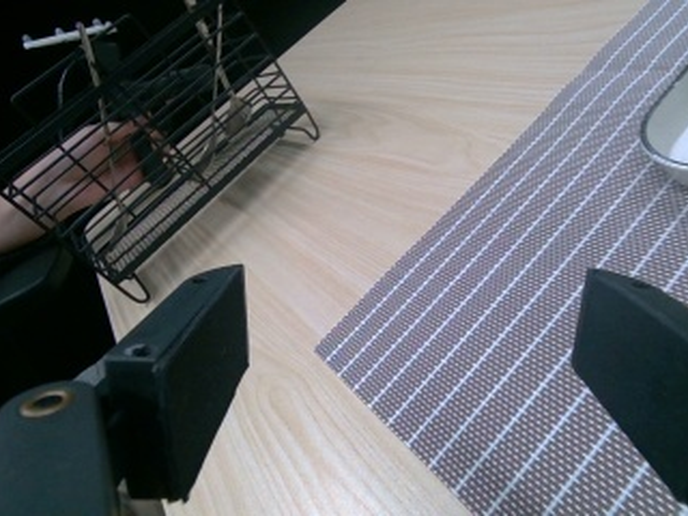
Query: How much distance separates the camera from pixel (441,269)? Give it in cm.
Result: 22.3cm
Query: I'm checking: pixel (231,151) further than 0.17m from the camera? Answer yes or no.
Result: yes
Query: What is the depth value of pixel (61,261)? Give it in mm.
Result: 458mm
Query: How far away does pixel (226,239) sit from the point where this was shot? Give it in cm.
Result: 36.8cm
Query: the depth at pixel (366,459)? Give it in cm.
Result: 17.7cm
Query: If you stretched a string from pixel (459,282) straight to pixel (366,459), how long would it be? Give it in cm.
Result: 8.6cm
